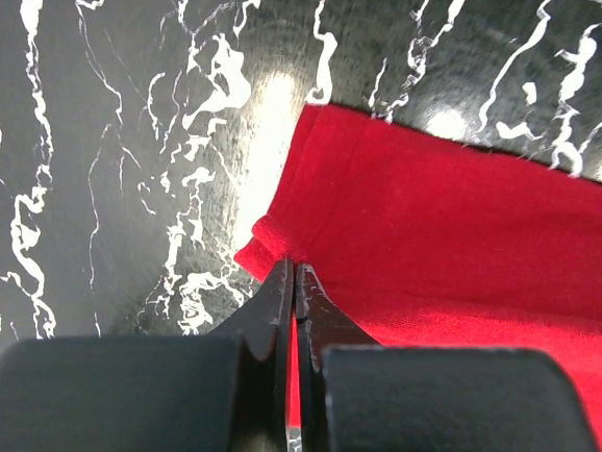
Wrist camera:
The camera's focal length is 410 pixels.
closest to cam between point (42, 196) and point (275, 97)? Return JSON. -> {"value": "point (275, 97)"}
For this image, determine the depth of point (14, 132). Answer in inches. Return JSON. -> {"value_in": 11}
What is the true 3D distance from point (42, 196) to point (150, 316)? Answer in inches. Return JSON. -> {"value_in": 5}
which one is more distant point (469, 265) or point (164, 316)
Return JSON. -> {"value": "point (164, 316)"}
Point (218, 134) and point (14, 132): distance? Answer in inches. Return JSON. -> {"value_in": 6}
quick check: point (150, 316) or point (218, 134) closer to cam? Return JSON. -> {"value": "point (218, 134)"}
Determine the distance from point (164, 316) to point (275, 97). Answer in inches. Return JSON. -> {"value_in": 7}
